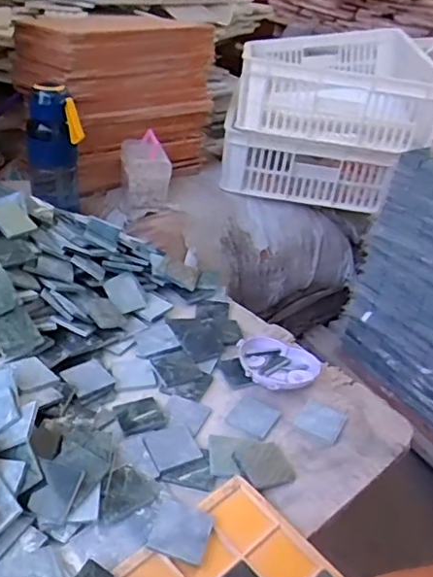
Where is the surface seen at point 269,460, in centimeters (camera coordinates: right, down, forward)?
(5.4, 17.7, 58.1)

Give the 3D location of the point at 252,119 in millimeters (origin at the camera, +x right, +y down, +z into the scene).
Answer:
(79, -369, 1258)

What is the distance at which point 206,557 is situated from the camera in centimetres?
47.3

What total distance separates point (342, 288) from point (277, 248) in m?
0.252

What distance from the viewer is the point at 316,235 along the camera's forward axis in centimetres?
133.0

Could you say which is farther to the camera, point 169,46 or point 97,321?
point 169,46

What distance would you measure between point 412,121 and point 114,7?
102.0cm

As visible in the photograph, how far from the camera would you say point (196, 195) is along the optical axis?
4.215 ft

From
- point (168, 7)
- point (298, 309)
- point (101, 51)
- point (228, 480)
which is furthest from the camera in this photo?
point (168, 7)

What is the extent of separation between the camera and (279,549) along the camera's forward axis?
49.5cm

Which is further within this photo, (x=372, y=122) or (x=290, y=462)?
(x=372, y=122)

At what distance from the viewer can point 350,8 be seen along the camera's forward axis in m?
2.599

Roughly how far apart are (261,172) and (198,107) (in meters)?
0.205

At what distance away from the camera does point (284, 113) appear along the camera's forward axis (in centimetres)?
125.2

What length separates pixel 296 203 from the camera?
134.1 cm

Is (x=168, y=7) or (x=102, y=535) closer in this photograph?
(x=102, y=535)

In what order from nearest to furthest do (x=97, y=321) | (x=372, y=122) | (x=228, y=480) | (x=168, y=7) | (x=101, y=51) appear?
(x=228, y=480) < (x=97, y=321) < (x=101, y=51) < (x=372, y=122) < (x=168, y=7)

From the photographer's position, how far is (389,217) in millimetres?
1134

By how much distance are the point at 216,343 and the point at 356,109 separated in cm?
71.7

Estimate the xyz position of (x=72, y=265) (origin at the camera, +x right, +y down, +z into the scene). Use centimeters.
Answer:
(-18.5, -2.9, 72.6)

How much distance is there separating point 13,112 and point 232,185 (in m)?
0.596

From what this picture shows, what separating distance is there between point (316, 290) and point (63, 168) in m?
0.675

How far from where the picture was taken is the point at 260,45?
1799mm
